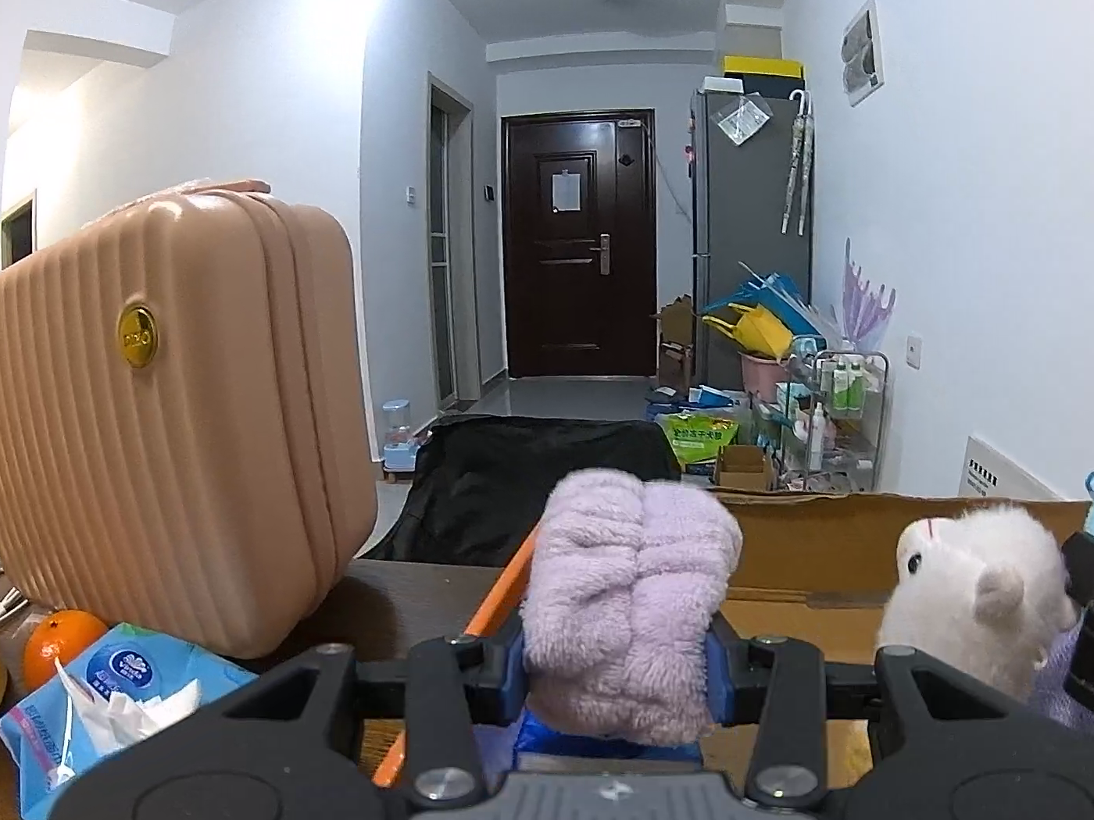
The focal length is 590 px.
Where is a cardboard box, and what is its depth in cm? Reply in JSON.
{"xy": [745, 468], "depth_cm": 201.4}
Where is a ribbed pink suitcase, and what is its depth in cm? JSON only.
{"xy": [184, 479], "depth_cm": 20.1}
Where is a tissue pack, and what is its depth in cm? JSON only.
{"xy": [133, 662], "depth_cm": 18.1}
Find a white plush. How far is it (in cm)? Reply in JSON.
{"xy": [979, 598], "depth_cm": 12.7}
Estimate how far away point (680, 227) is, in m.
4.089
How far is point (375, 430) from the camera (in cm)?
247.6
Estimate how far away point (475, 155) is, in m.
3.440
